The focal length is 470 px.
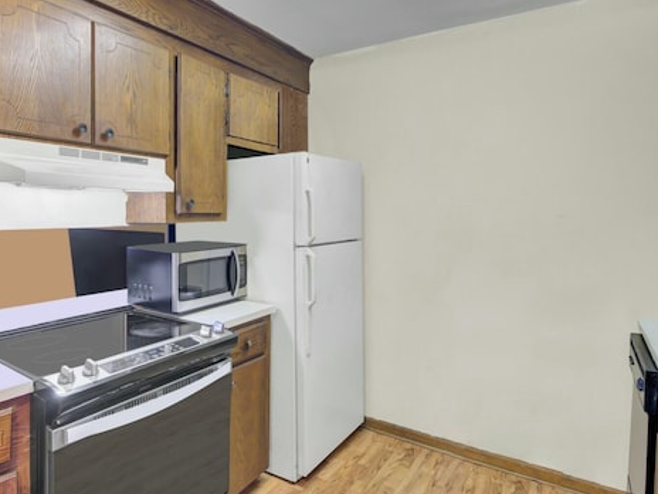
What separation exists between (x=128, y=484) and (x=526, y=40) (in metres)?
2.62

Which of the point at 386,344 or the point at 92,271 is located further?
the point at 386,344

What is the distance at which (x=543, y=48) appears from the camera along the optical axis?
2.41m

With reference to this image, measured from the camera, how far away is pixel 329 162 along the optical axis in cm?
250

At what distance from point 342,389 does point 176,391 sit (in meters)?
1.27

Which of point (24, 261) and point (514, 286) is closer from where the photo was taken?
point (24, 261)

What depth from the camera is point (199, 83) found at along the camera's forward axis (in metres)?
2.17

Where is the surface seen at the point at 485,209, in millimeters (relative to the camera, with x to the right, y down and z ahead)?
(824, -205, 2596)

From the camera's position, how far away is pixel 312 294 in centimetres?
237

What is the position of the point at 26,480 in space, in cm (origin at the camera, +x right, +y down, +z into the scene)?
(-87, 67, 129)

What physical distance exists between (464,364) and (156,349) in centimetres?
176

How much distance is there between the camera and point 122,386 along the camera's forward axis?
1.42 metres

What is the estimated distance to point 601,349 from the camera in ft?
7.89

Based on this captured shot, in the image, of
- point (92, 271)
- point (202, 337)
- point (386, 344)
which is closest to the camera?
point (202, 337)

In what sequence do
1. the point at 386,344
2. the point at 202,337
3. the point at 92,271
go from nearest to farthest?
the point at 202,337 < the point at 92,271 < the point at 386,344

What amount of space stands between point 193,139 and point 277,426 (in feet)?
4.90

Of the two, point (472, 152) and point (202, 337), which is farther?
point (472, 152)

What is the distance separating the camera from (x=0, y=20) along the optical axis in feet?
4.60

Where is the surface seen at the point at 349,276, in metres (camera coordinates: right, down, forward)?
(0.11, 0.16, 2.73)

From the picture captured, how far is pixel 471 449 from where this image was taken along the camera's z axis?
2717 mm

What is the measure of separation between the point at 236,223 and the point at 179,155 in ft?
1.70

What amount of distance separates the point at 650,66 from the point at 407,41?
115cm

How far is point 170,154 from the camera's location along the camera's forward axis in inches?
81.5
